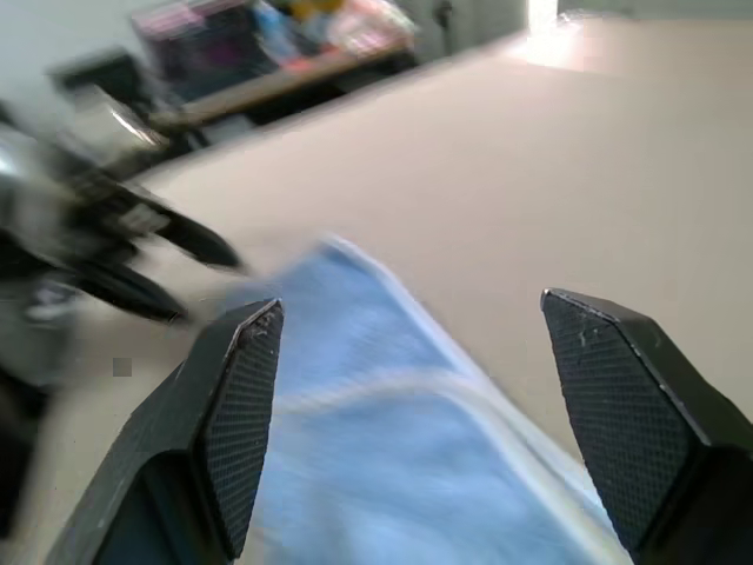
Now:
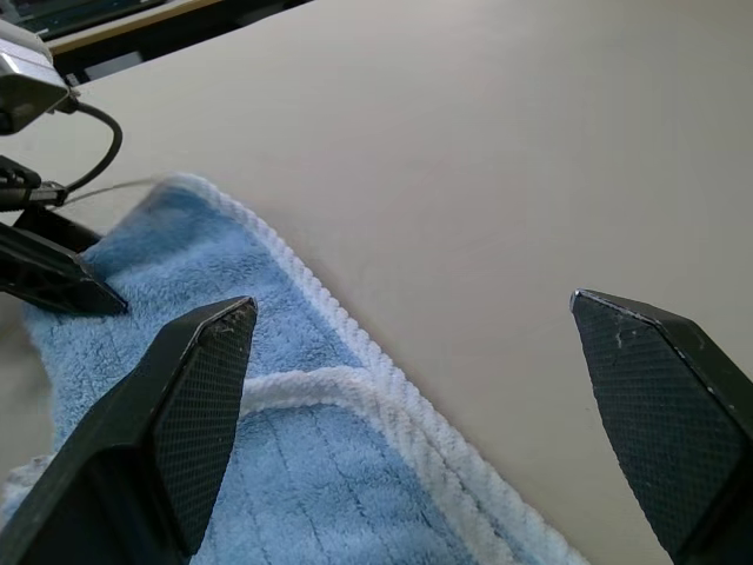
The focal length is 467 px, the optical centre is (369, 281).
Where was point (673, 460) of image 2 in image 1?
on the gripper
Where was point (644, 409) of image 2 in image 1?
on the gripper
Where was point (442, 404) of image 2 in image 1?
[507, 397]
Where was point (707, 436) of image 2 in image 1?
on the gripper
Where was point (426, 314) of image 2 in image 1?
[495, 329]
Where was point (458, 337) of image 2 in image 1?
[521, 347]
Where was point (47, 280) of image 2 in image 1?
moved
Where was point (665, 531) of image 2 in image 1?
on the gripper
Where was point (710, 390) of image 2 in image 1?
on the gripper
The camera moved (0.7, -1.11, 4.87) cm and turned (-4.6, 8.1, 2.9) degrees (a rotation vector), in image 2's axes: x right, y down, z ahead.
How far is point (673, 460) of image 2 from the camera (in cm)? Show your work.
Same point in image 1: it moves with the camera, so can't triangulate
Depth by eye ≈ 6.8 cm
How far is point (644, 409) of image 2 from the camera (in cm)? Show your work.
Same point in image 1: it moves with the camera, so can't triangulate
Depth by eye ≈ 7.5 cm
